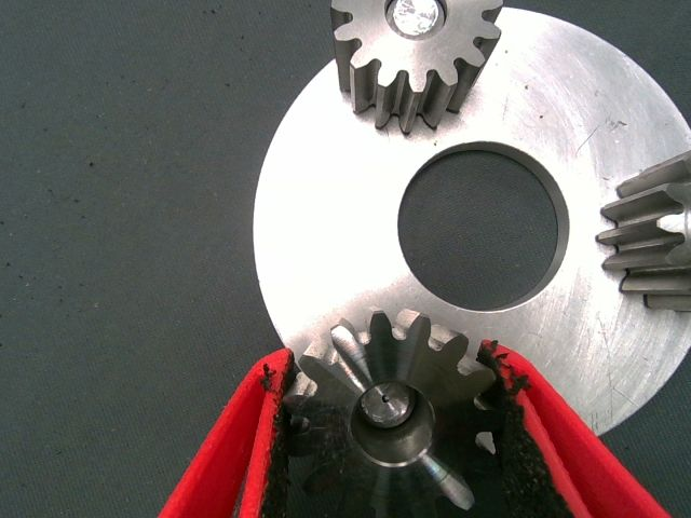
[request] Which has the larger distance to the camera, the larger gear located at (378, 405) or the round steel plate located at (325, 248)? Reply in plain English.
[reply] Between the round steel plate located at (325, 248) and the larger gear located at (378, 405), the one that lies farther from the camera is the round steel plate.
[request] Measure how far the round steel plate located at (325, 248) and the larger gear located at (378, 405) are from each other. Reply in plain English.
[reply] The 3D distance between the round steel plate located at (325, 248) and the larger gear located at (378, 405) comes to 52 mm.
[request] Estimate the camera's range to the spot at (603, 163). Reply in plain English.
[reply] Seen from the camera, the spot at (603, 163) lies at a depth of 125 mm.
